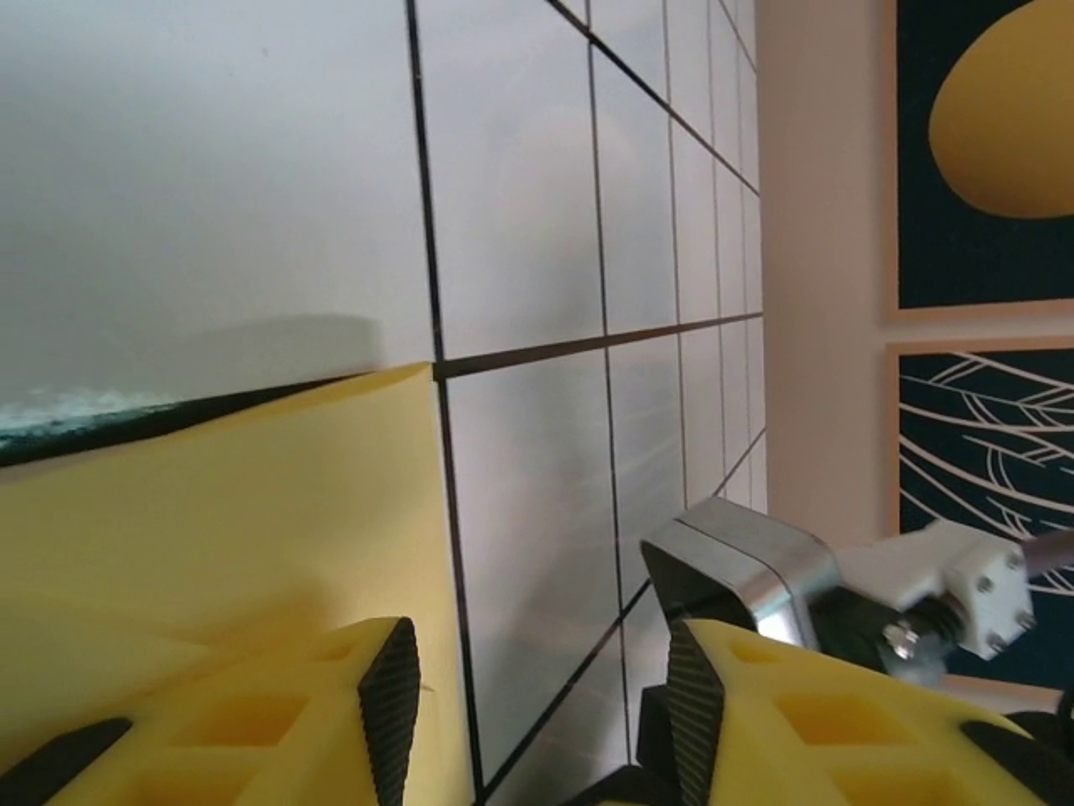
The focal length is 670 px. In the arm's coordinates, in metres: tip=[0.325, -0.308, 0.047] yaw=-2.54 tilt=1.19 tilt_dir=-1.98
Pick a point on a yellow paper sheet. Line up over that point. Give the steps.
Yellow paper sheet: at (259, 528)
Going straight down, the gripper lands at: (340, 619)
Error right in the image ≈ -0.018 m
Error up in the image ≈ 0.017 m
Image right, in the arm's axes = (cos(yaw), sin(yaw)) = (cos(-2.54), sin(-2.54)) = (-0.824, -0.566)
Image up, in the arm's axes = (-sin(yaw), cos(yaw)) = (0.566, -0.824)
Move = error right × image right + error up × image up = -0.018 × (-0.824, -0.566) + 0.017 × (0.566, -0.824) = (0.024, -0.004) m
New position = tip + move = (0.325, -0.308) + (0.024, -0.004) = (0.349, -0.312) m
Length of the move = √(0.024² + (-0.004)²) = 0.024 m
Lined up to begin with (within 0.02 m)? 0.024 ≥ 0.02, so no
